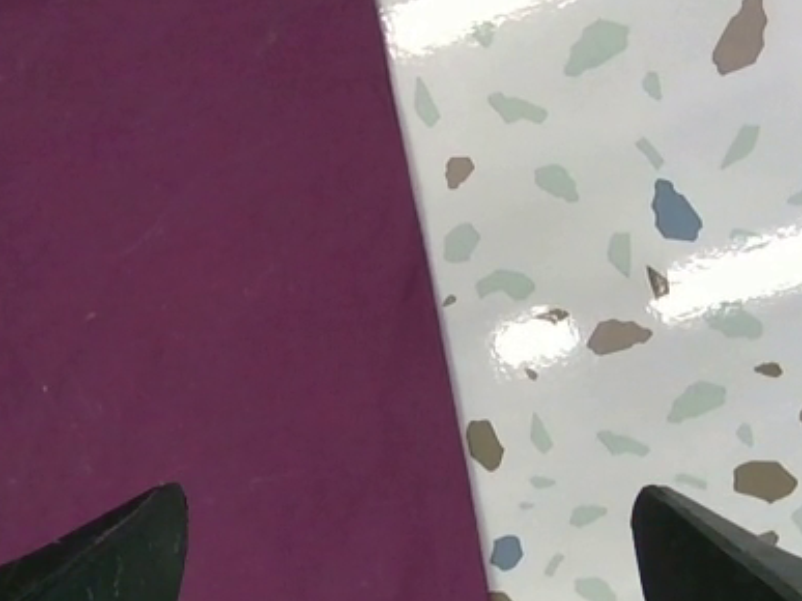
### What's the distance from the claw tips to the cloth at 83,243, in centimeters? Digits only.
20.6

